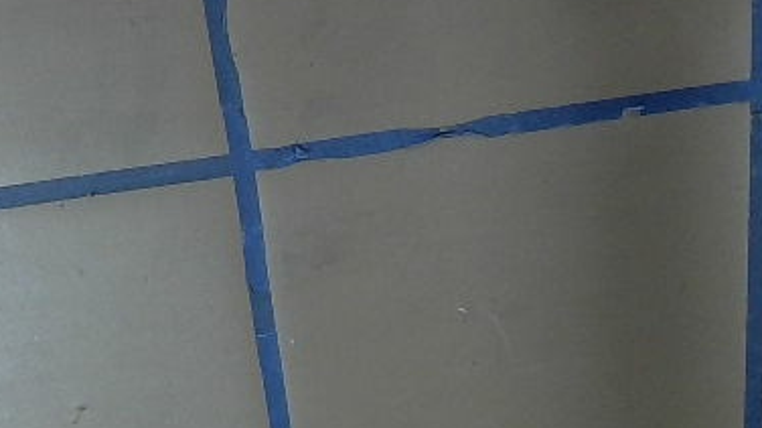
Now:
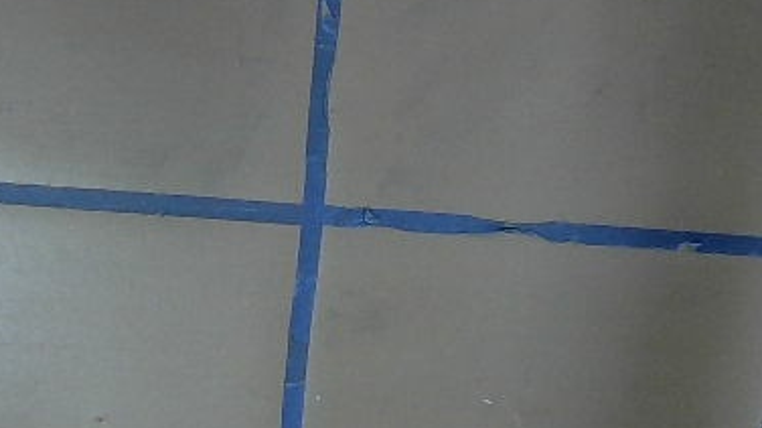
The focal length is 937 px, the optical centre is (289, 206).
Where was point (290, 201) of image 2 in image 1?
[217, 154]
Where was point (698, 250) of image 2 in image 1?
[642, 113]
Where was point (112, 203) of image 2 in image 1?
[40, 195]
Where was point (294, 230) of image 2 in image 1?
[228, 182]
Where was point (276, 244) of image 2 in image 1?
[213, 200]
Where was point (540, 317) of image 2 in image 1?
[496, 215]
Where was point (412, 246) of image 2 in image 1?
[350, 172]
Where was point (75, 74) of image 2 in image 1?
out of view
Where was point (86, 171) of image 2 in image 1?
[5, 168]
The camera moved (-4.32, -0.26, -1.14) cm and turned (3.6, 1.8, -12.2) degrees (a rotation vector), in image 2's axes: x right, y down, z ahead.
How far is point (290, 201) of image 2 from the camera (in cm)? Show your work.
In image 1: (217, 154)
Lens distortion: small
Corrected for the turn = (217, 154) rotated by (-3.6, -1.8, 12.2) degrees = (194, 195)
Disparity in x = 194 − 290 = -96 px
Pixels from centre = 194 − 289 = -95 px
Depth = (focal length × move right − pixels from centre × move ahead) ÷ disparity = (937 × (-4.32) − (-95) × (-1.14)) ÷ (-96) = (-4047.84 − 108.3) ÷ (-96) = -4156.14 ÷ (-96) = 43.3 cm
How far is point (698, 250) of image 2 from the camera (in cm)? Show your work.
In image 1: (642, 113)
Lens distortion: small
Corrected for the turn = (642, 113) rotated by (-3.6, -1.8, 12.2) degrees = (614, 245)
Disparity in x = 614 − 698 = -84 px
Pixels from centre = 614 − 289 = 325 px
Depth = (focal length × move right − pixels from centre × move ahead) ÷ disparity = (937 × (-4.32) − 325 × (-1.14)) ÷ (-84) = (-4047.84 − (-370.5)) ÷ (-84) = -3677.34 ÷ (-84) = 43.8 cm
